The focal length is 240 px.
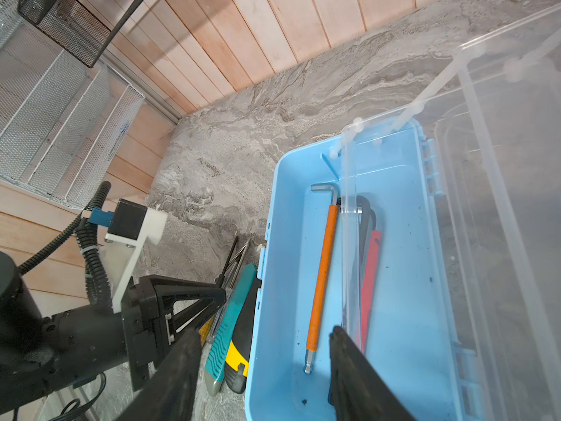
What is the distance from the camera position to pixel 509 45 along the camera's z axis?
0.16 meters

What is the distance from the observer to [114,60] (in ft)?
2.05

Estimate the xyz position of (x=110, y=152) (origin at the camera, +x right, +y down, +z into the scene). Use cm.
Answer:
(-43.8, -14.1, 56.5)

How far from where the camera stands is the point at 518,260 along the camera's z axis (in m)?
0.11

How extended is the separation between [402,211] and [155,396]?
268mm

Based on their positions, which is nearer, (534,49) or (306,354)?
(534,49)

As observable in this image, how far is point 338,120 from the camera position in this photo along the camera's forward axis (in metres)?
0.37

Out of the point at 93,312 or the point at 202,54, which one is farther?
the point at 202,54

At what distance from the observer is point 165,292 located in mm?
215

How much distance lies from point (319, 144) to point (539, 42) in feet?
0.55

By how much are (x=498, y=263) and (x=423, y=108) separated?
13.6 centimetres

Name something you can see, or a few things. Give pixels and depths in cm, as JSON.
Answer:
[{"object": "orange-sleeved hex key", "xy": [320, 276], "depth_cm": 27.7}, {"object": "red-sleeved hex key", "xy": [370, 276], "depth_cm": 25.2}]

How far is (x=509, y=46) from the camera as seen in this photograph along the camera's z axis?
158mm

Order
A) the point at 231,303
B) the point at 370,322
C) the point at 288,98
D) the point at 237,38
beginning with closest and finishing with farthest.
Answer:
the point at 370,322, the point at 231,303, the point at 288,98, the point at 237,38

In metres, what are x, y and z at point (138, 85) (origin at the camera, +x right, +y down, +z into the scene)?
(-0.439, -0.362, 0.682)

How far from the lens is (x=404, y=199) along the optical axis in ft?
0.89

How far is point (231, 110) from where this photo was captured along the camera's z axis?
0.58 metres

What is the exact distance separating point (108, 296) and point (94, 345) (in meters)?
0.04
